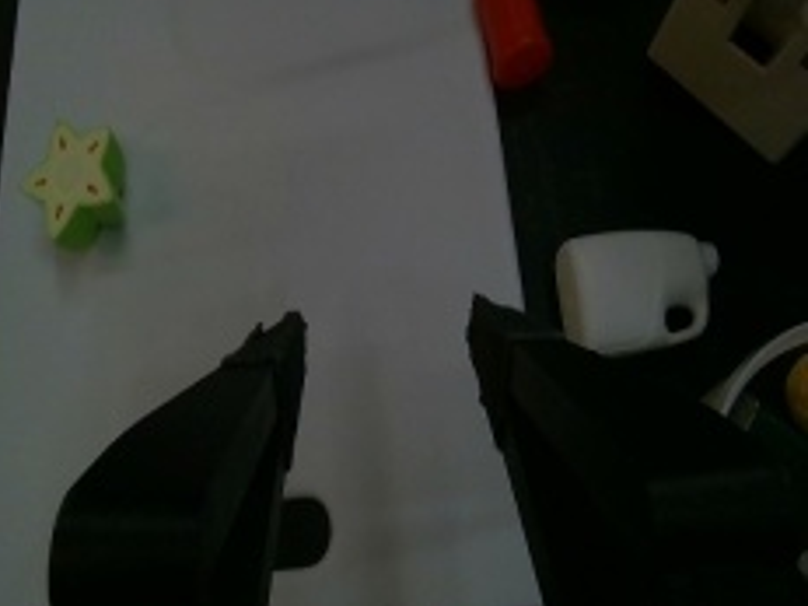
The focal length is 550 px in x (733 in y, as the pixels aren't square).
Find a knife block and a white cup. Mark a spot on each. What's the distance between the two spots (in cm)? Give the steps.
Knife block: pixel (746, 12), depth: about 24.6 cm
White cup: pixel (631, 274), depth: about 24.0 cm
Offset across the image: about 10.5 cm
Depth offset = 24.6 - 24.0 = 0.6 cm
Distance = sqrt(offset across the image^2 + depth offset^2) = sqrt(10.5^2 + 0.6^2) = 10.5 cm
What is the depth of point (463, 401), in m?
0.25
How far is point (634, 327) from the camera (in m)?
0.24
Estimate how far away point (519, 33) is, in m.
0.28
